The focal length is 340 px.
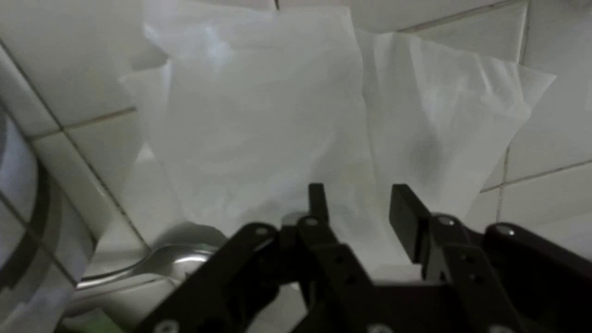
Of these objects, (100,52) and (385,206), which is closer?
(100,52)

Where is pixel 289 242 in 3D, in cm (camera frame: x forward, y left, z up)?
(12.2, 0.3, -2.7)

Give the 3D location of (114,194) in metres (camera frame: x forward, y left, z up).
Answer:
(0.184, 0.099, -0.015)

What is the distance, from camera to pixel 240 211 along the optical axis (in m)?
0.200

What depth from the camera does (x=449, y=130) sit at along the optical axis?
0.611 feet

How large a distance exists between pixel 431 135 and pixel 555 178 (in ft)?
0.330

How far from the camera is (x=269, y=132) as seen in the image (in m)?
0.170

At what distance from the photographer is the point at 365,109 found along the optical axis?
0.556 feet

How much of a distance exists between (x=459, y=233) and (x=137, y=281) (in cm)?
19.9

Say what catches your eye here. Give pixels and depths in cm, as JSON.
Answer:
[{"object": "white cloth", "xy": [263, 115], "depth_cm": 16.3}]

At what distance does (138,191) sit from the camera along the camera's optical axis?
0.184 meters

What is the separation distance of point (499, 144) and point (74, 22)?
0.720ft

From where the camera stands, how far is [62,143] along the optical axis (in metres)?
0.164

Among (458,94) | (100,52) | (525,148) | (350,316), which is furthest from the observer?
(525,148)

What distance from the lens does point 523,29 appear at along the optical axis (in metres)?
0.160

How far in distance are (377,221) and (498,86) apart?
10.1 centimetres

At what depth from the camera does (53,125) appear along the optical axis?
159mm

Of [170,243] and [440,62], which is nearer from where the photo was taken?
[440,62]
